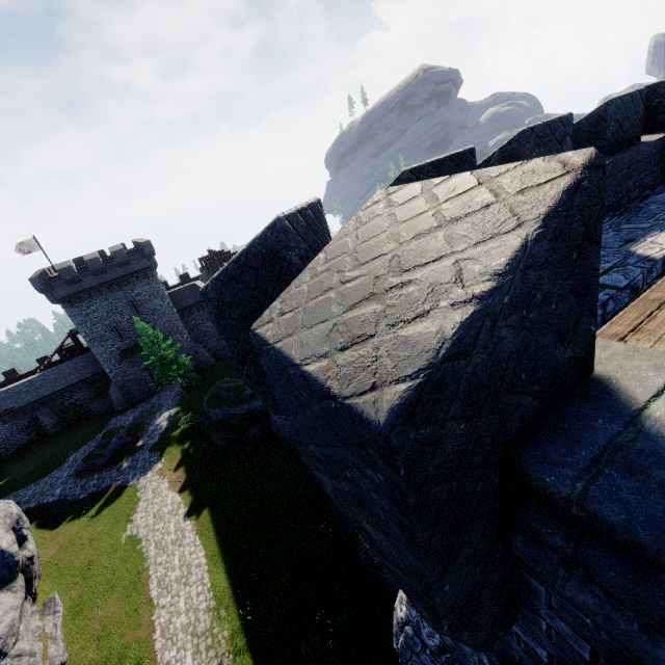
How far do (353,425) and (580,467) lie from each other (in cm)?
85

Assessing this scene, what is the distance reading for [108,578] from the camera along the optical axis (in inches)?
777

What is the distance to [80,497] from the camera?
2728cm

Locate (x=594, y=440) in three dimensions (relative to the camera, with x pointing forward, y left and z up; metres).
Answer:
(1.28, -1.01, -0.42)

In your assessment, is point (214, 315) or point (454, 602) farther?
point (214, 315)

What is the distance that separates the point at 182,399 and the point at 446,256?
4111cm

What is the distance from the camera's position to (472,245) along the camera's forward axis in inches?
50.1

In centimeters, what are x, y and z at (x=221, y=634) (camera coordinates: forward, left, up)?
(1569, 522, -1424)

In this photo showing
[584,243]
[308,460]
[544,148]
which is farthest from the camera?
[544,148]

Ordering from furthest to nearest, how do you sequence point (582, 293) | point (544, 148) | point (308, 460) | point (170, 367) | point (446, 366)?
point (170, 367)
point (544, 148)
point (308, 460)
point (582, 293)
point (446, 366)

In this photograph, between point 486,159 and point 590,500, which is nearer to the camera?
point 590,500

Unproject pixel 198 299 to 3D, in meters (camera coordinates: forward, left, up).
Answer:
(44.53, 17.88, 4.38)

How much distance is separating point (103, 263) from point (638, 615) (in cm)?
4438

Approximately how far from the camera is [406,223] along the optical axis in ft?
5.62

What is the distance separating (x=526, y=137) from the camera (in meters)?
5.17

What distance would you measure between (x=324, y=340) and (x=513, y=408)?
805mm

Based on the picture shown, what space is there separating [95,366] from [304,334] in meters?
49.3

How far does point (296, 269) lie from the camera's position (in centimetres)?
322

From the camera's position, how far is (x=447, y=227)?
4.80ft

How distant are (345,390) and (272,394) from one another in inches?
120

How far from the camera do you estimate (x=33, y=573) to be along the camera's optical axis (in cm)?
1877

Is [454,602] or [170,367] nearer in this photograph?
[454,602]

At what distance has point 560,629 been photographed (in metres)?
1.56
